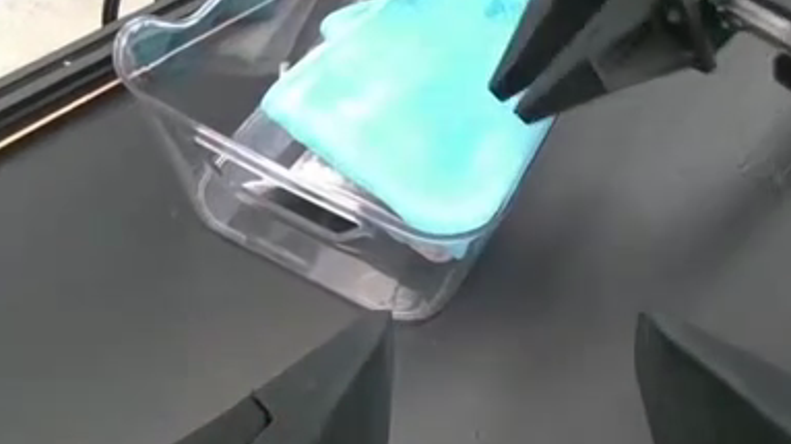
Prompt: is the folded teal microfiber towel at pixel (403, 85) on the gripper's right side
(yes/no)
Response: No.

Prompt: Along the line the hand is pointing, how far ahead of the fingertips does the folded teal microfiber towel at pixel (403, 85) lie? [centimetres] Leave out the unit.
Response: 26.5

